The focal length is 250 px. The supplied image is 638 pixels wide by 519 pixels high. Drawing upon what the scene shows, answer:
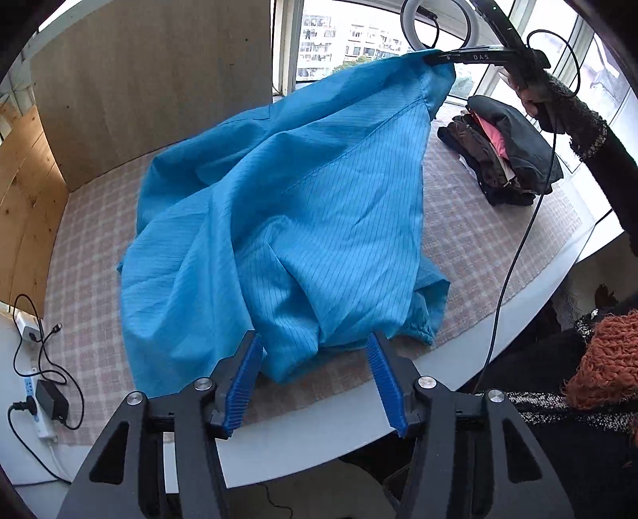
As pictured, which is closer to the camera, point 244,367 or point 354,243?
point 244,367

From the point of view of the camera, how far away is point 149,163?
0.392 m

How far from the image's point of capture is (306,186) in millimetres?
261

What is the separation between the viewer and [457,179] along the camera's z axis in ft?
1.546

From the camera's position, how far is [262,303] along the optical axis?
0.732ft

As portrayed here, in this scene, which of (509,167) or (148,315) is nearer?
(148,315)

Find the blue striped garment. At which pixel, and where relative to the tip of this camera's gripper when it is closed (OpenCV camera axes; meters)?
(287, 215), offset (-0.032, -0.092, 0.131)

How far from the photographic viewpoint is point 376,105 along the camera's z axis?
251 millimetres

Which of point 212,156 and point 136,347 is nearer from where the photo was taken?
point 136,347

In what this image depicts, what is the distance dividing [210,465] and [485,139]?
0.654 metres

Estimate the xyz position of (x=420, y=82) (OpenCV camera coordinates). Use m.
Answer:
(0.140, -0.251, 0.239)

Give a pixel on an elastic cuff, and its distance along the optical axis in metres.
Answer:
(419, 331), 0.295 metres

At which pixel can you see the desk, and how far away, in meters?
(498,236), 0.418 meters

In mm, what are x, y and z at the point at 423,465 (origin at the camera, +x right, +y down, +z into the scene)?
(24, 45, 39)

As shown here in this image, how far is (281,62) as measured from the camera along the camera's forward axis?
1.435 ft

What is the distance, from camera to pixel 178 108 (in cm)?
35.4

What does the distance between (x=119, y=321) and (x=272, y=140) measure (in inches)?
12.73

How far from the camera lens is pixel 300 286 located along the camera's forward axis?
23.0cm

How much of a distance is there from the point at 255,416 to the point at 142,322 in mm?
168

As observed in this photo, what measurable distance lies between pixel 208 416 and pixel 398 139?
11.74 inches
